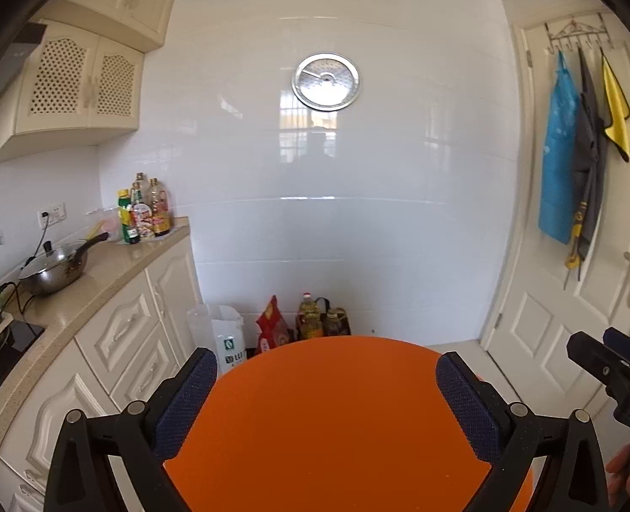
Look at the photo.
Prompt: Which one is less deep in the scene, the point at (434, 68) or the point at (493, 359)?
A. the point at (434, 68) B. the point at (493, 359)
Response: A. the point at (434, 68)

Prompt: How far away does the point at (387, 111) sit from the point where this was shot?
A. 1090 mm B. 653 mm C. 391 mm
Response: A. 1090 mm

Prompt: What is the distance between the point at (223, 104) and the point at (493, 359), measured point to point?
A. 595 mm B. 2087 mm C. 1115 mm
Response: B. 2087 mm

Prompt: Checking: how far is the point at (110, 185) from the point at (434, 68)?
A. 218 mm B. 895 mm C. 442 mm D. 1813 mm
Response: D. 1813 mm

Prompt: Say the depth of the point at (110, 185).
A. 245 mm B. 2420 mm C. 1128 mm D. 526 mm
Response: C. 1128 mm

